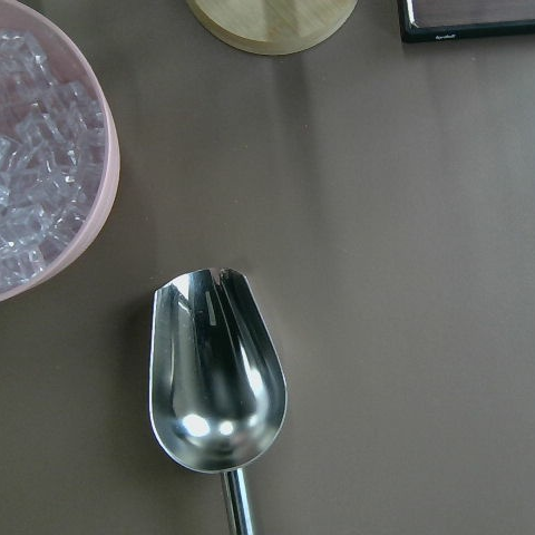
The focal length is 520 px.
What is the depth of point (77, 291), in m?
0.404
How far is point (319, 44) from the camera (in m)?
0.421
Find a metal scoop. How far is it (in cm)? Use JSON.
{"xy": [219, 387], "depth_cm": 38.0}
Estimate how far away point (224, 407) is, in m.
0.380
